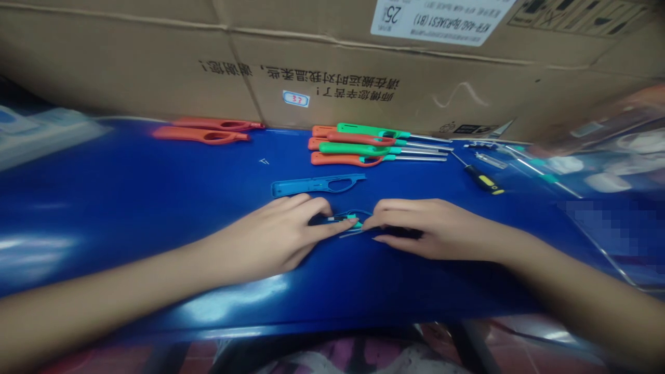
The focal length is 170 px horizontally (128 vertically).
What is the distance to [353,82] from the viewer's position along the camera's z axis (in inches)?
10.12

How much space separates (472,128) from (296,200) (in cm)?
43.2

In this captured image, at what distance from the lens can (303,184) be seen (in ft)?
0.865

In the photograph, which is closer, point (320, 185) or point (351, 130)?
point (320, 185)

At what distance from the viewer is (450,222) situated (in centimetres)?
16.3

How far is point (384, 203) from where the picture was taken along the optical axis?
0.200m

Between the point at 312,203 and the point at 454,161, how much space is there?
0.323 meters

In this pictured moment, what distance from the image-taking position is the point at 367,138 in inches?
11.96

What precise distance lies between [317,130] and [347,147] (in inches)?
3.79

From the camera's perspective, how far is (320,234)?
0.174m

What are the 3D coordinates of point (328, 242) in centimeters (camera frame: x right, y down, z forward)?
(-1.2, 9.0, 20.3)

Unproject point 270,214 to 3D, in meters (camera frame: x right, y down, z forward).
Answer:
(-0.070, 0.038, 0.174)

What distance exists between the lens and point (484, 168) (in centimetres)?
47.1

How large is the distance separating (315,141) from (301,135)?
4.7 cm

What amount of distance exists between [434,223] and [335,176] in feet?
0.544

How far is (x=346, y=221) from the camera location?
0.211 metres

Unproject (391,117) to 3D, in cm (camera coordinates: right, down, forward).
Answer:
(10.8, -18.4, 33.2)

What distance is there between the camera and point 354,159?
0.292 meters

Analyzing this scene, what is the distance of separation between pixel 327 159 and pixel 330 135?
57 mm
